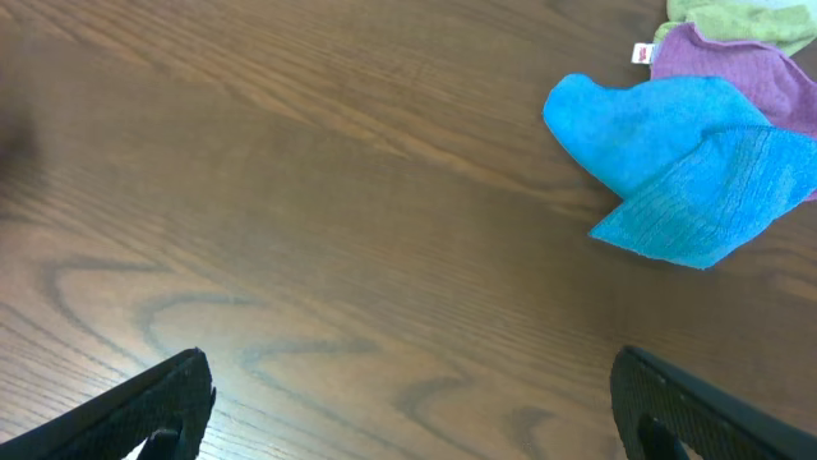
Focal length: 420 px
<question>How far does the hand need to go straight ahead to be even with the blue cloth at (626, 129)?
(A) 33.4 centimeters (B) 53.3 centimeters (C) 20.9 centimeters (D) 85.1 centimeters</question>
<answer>(A)</answer>
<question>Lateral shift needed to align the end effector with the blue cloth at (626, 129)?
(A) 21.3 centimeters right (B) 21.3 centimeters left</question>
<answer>(A)</answer>
